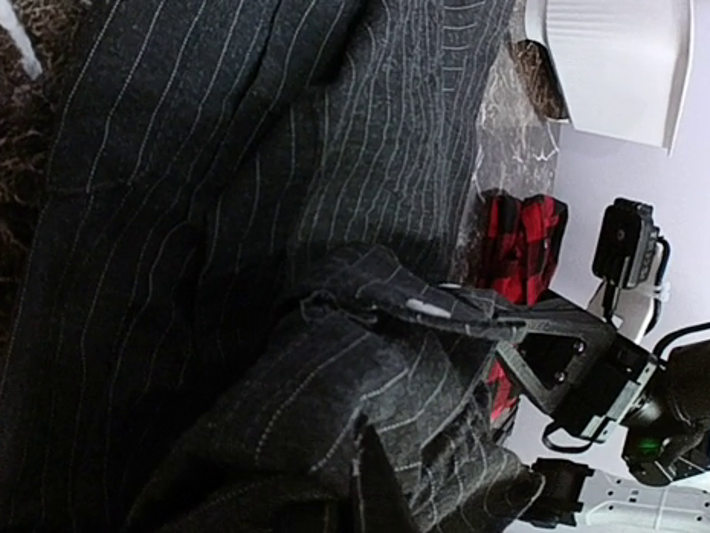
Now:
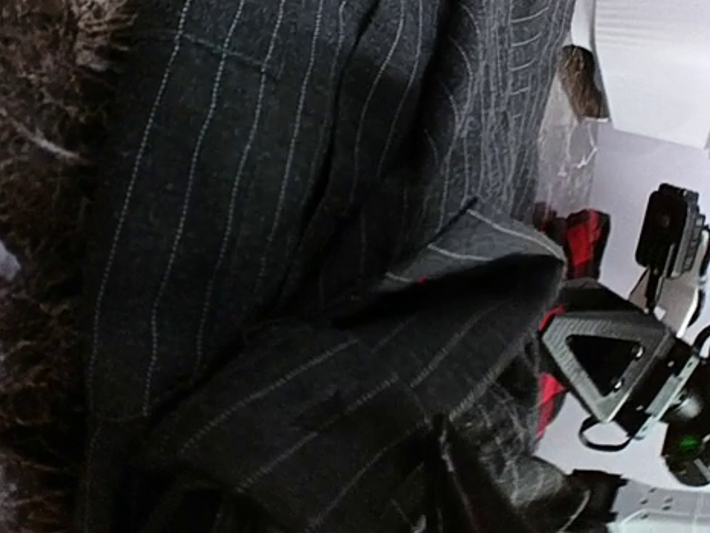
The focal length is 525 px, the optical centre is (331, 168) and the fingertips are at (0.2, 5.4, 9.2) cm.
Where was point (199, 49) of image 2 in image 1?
out of view
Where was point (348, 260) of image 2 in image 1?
[280, 143]
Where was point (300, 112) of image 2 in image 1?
[239, 9]
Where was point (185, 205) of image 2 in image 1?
[144, 44]
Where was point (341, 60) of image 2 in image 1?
out of view
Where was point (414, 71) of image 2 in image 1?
[340, 10]
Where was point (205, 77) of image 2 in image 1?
out of view
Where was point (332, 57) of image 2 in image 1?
out of view
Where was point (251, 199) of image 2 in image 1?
[194, 56]
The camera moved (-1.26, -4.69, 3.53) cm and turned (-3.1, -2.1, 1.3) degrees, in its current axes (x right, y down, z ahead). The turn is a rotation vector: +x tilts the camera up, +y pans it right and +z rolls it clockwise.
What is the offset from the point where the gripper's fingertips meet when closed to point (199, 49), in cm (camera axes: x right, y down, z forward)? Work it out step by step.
Same point in image 1: out of view, so can't triangulate
Depth by eye ≈ 9.9 cm
Right of the camera = (x − centre x) × depth / focal length = (199 − 331) × 9.9 / 525 = -2.5 cm
Down from the camera = (y − centre y) × depth / focal length = (49 − 168) × 9.9 / 525 = -2.2 cm
From the fingertips = (right, down, depth) − fingertips = (-2.5, -2.2, 9.9) − (0.2, 5.4, 9.2) = (-2.7, -7.6, 0.7) cm
Between the fingers? no
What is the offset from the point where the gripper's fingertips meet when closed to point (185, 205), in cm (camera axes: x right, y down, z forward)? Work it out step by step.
Same point in image 1: (144, 44)
Lens distortion: large, but it has little effect on this depth
Corrected for the turn = (144, 44) rotated by (3.1, 2.1, -1.3) degrees = (160, 19)
Shift in y = 19 − 205 = -186 px
Pixels from centre = 19 − 168 = -149 px
Depth = (focal length × move down − pixels from centre × move ahead) / shift = (525 × (-4.69) − (-149) × 3.53) / (-186) = (-2462.25 − (-525.97)) / (-186) = -1936.28 / (-186) = 10.4 cm
Right of the camera = (x − centre x) × depth / focal length = (185 − 331) × 10.4 / 525 = -2.9 cm
Down from the camera = (y − centre y) × depth / focal length = (205 − 168) × 10.4 / 525 = 0.7 cm
From the fingertips = (right, down, depth) − fingertips = (-2.9, 0.7, 10.4) − (0.2, 5.4, 9.2) = (-3.1, -4.7, 1.2) cm
Between the fingers? no
